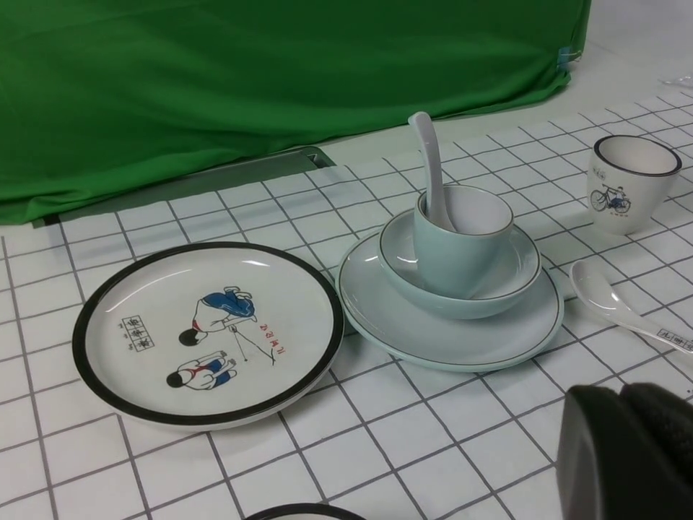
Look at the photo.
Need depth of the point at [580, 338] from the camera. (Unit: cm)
about 50.9 cm
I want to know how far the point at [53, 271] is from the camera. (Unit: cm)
about 54.1 cm
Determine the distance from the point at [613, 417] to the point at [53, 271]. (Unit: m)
about 0.522 m
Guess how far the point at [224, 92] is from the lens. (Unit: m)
about 0.661 m
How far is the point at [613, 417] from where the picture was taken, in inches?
about 3.9 in
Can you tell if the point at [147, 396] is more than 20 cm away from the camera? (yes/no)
yes
